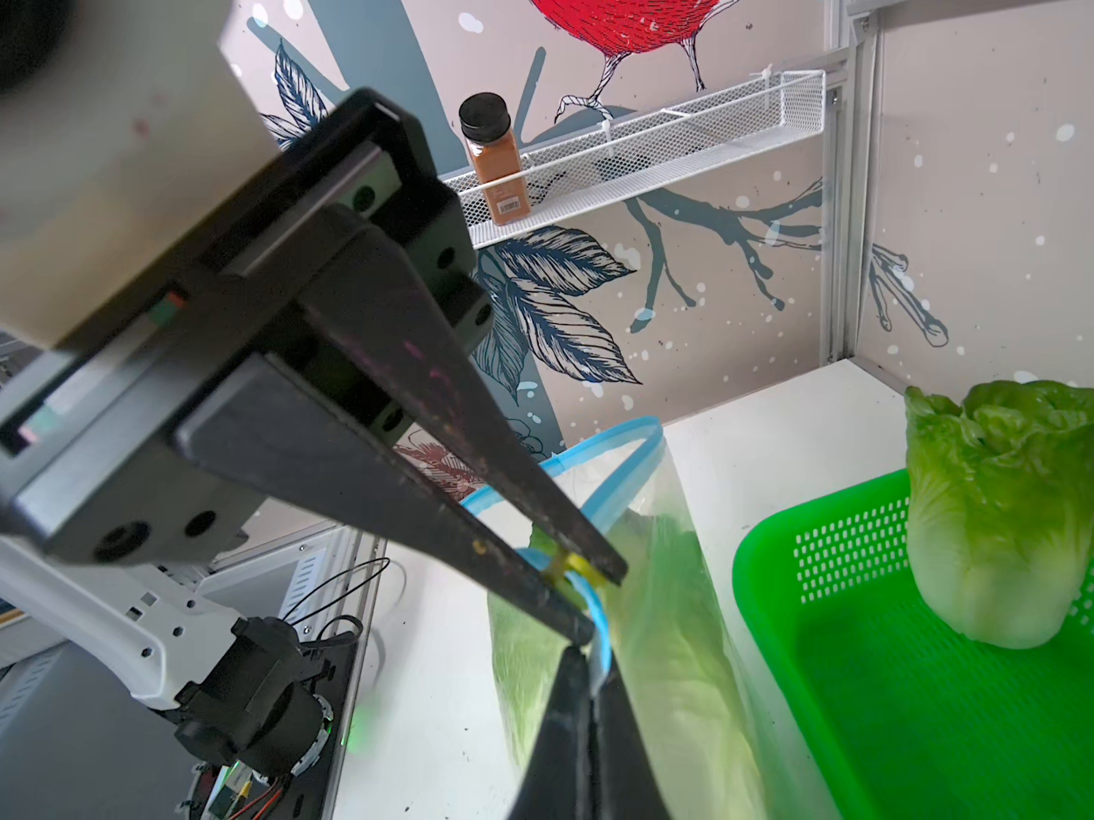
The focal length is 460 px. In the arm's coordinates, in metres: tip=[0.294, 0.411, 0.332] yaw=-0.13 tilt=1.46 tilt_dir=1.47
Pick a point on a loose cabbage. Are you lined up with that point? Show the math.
Loose cabbage: pixel (1017, 511)
Spot straight below the gripper: (585, 667)
Offset right in the picture ≈ 0.243 m
Offset up in the picture ≈ 0.162 m
Picture right, in the arm's axes = (cos(yaw), sin(yaw)) = (cos(-0.13), sin(-0.13)) = (0.992, -0.130)
Picture up, in the arm's axes = (-sin(yaw), cos(yaw)) = (0.130, 0.992)
Move = offset right · picture right + offset up · picture up = 0.243 · (0.992, -0.130) + 0.162 · (0.130, 0.992) = (0.262, 0.129) m
Goal = tip + move = (0.294, 0.411) + (0.262, 0.129) = (0.556, 0.540) m
Distance to move = √(0.262² + 0.129²) = 0.292 m
Lined up (within 0.02 m)? 0.292 ≥ 0.02, so no
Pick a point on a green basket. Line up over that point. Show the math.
Green basket: pixel (840, 562)
Spot straight below the gripper: (585, 667)
Offset right in the picture ≈ 0.168 m
Offset up in the picture ≈ 0.215 m
Picture right, in the arm's axes = (cos(yaw), sin(yaw)) = (cos(-0.13), sin(-0.13)) = (0.992, -0.130)
Picture up, in the arm's axes = (-sin(yaw), cos(yaw)) = (0.130, 0.992)
Move = offset right · picture right + offset up · picture up = 0.168 · (0.992, -0.130) + 0.215 · (0.130, 0.992) = (0.195, 0.191) m
Goal = tip + move = (0.294, 0.411) + (0.195, 0.191) = (0.489, 0.602) m
Distance to move = √(0.195² + 0.191²) = 0.273 m
Lined up before the move (within 0.02 m)? 0.273 ≥ 0.02, so no
